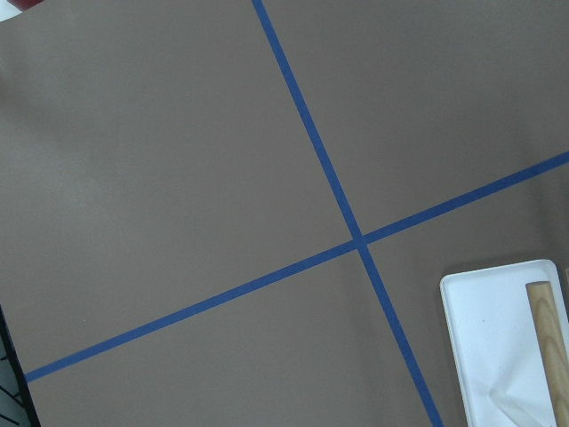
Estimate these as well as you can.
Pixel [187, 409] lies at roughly 43.0 centimeters from the camera.
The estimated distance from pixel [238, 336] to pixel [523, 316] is 27.7 centimeters.
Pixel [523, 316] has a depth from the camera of 39.0 centimeters.
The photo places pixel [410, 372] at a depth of 40.3 centimeters.
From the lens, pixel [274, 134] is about 43.7 centimeters away.
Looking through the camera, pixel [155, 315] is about 44.2 centimeters away.
